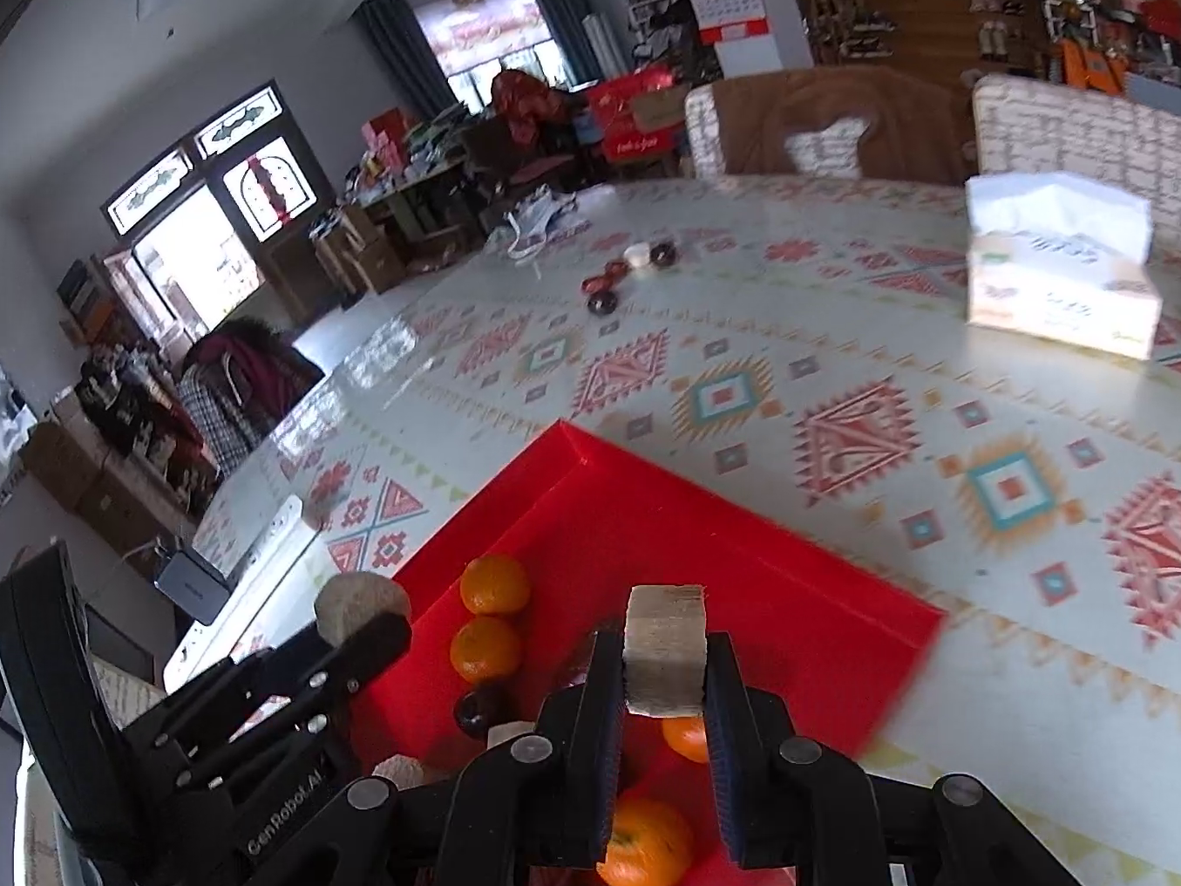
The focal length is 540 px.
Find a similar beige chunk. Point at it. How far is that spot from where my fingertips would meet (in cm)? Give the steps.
Where the fingertips would meet: at (659, 654), depth ~ 12.9 cm
Similar beige chunk: at (665, 659), depth ~ 10.9 cm
Forward = object depth - fingertip depth = 10.9 - 12.9 = -2.0 cm
Right of the fingertips ~ 0.1 cm
Down from the fingertips ~ -0.5 cm
Straight-line distance = sqrt(forward**2 + right**2 + down**2) = sqrt((-2.0)**2 + 0.1**2 + (-0.5)**2) = 2.1 cm
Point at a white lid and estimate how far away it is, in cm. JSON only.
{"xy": [632, 257], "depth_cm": 50.0}
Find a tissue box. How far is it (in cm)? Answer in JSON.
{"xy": [1059, 272], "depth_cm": 23.8}
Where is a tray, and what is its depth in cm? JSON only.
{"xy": [795, 593], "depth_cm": 22.8}
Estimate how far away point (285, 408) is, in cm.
99.6
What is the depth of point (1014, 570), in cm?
20.0
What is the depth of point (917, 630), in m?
0.184
